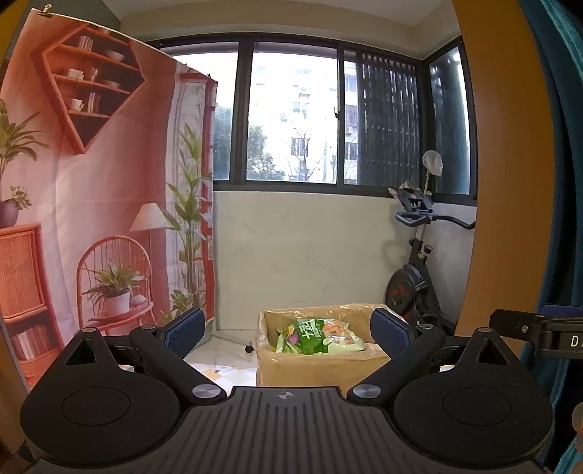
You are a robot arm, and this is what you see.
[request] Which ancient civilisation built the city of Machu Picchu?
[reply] The Inca civilisation
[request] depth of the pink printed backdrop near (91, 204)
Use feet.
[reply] 2.8 ft
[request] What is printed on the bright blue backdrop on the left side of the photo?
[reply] The backdrop on the left is pink rather than blue, and it shows a chair, plants, a lamp and shelves.
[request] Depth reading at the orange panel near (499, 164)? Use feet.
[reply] 1.8 ft
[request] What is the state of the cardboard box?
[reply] Open at the top
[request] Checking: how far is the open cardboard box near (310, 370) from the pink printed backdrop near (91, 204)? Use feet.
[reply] 3.2 ft
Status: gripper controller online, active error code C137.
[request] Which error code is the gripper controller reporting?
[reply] The gripper controller is reporting error code C137.
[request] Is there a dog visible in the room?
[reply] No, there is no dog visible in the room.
